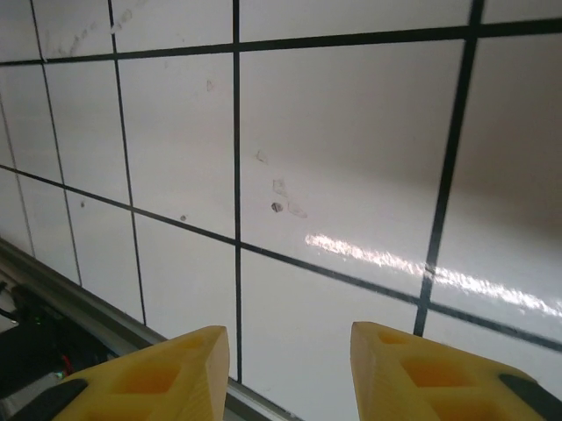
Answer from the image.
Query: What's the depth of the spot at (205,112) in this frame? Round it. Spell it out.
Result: Eighteen centimetres.
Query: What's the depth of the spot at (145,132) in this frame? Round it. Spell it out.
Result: Twenty-two centimetres.
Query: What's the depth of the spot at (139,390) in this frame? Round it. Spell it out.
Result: Seven centimetres.
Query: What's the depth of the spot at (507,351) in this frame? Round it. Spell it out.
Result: Thirteen centimetres.
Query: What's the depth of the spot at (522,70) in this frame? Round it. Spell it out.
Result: Ten centimetres.
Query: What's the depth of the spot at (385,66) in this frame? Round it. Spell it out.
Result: Thirteen centimetres.
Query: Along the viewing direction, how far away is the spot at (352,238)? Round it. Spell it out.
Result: Fifteen centimetres.
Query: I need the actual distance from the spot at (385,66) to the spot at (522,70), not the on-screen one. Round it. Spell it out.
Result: Four centimetres.
